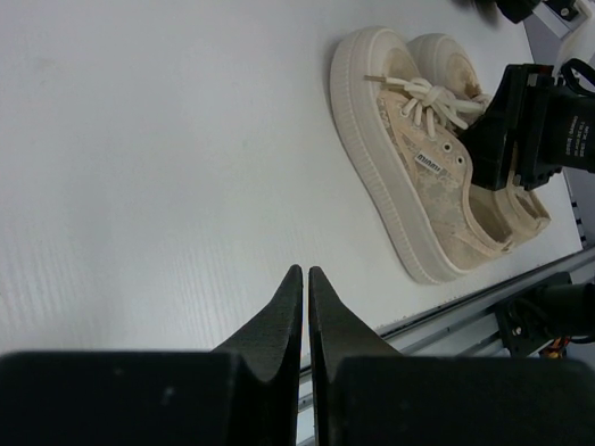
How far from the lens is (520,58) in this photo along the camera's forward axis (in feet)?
2.28

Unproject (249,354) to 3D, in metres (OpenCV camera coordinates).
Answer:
(-0.008, 0.023, 0.079)

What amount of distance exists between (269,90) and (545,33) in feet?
2.02

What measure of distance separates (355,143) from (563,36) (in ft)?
0.60

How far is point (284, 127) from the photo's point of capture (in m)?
0.37

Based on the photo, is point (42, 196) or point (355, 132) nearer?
point (42, 196)

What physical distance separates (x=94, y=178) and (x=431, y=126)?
0.27 metres

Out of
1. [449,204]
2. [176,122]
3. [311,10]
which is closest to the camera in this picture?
[176,122]

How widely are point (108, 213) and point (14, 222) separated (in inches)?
1.92

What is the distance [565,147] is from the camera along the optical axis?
33.5 centimetres

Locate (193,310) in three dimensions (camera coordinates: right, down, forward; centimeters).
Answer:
(-6.7, 5.7, 29.4)

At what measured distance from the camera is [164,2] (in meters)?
0.33

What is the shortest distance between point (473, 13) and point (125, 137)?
0.55 m

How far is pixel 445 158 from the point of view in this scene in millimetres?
379

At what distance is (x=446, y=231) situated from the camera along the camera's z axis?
1.280 ft

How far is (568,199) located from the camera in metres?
0.70

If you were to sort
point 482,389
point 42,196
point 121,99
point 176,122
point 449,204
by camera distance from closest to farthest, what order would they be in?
point 482,389 < point 42,196 < point 121,99 < point 176,122 < point 449,204

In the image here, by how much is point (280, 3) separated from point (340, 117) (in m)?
0.11

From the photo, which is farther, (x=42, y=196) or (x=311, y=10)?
(x=311, y=10)

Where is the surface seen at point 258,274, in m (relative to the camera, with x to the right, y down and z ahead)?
(-0.028, 0.038, 0.328)

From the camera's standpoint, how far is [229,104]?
0.34 m

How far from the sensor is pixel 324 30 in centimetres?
42.5

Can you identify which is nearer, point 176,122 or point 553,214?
point 176,122
